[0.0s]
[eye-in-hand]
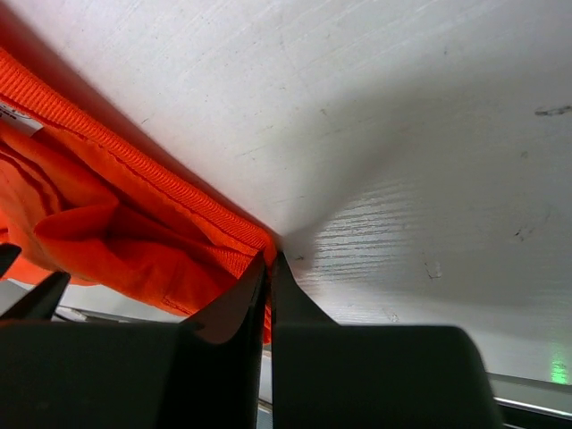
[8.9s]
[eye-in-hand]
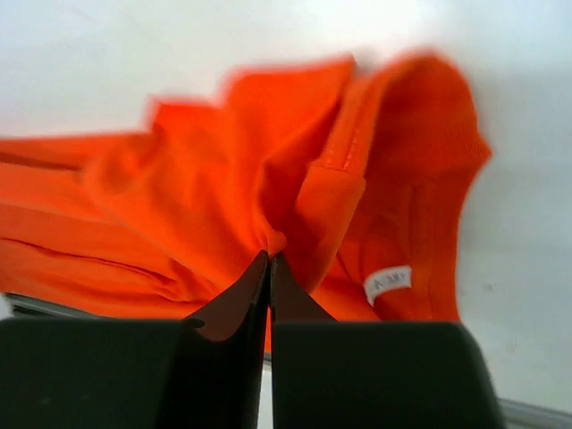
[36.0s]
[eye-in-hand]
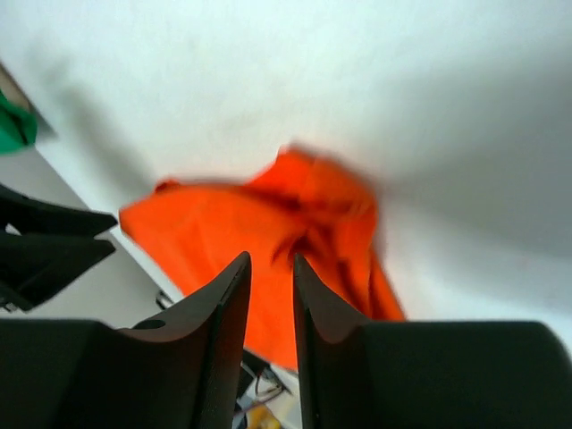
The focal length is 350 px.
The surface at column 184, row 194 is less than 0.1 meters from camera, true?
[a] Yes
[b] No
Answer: b
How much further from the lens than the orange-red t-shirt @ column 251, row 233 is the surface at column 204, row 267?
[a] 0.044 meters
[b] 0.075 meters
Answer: b
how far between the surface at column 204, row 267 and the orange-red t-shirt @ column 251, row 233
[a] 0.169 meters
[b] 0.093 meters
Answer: b
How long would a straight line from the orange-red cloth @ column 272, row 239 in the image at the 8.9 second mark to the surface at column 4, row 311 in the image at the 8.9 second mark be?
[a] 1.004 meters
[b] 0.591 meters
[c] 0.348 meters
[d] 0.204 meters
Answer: b
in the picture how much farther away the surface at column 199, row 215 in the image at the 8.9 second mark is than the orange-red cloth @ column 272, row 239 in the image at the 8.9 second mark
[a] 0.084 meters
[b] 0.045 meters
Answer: a
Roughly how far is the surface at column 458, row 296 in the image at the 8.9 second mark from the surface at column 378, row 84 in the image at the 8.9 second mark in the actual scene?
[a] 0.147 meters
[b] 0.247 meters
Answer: a
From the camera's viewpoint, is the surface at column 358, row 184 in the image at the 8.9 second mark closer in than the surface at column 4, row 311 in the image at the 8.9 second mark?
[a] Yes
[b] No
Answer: a
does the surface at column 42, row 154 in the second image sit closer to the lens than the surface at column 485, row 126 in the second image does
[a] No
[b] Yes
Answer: a
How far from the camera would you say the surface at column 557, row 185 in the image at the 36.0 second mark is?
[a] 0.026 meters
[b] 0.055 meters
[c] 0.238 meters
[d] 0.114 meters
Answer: d
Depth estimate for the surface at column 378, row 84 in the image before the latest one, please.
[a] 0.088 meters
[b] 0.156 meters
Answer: b
